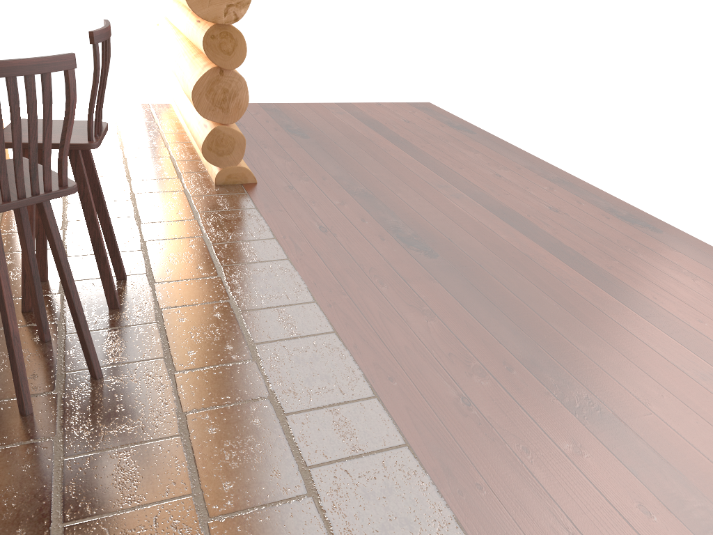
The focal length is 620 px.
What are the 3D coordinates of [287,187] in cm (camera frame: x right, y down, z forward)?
(-54, -62, 483)

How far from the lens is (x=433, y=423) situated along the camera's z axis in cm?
254

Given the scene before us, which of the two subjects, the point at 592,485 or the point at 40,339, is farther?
the point at 40,339

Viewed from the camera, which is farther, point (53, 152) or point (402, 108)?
point (402, 108)

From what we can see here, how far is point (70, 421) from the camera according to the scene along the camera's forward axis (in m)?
2.38

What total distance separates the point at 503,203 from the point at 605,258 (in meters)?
1.03

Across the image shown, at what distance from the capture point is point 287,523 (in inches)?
80.5

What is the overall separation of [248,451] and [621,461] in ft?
4.78

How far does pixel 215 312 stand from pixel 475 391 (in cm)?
135

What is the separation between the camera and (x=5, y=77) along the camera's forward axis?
187cm

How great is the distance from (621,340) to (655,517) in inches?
47.1

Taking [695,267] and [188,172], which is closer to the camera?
[695,267]

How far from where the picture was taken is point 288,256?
12.4ft

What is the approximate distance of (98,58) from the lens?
254cm

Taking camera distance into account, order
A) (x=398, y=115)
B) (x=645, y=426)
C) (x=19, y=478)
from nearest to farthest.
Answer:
(x=19, y=478), (x=645, y=426), (x=398, y=115)

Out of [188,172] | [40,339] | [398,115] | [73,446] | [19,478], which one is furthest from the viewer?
[398,115]

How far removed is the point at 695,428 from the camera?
8.69 ft

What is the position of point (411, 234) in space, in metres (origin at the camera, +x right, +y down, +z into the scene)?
(0.38, -0.23, 4.23)

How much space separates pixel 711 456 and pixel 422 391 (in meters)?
1.19

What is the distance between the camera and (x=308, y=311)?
3.23m

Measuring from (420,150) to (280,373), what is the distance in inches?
149

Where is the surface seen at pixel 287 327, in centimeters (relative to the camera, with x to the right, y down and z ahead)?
(-35, 30, 308)

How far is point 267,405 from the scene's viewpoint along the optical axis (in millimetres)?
2555
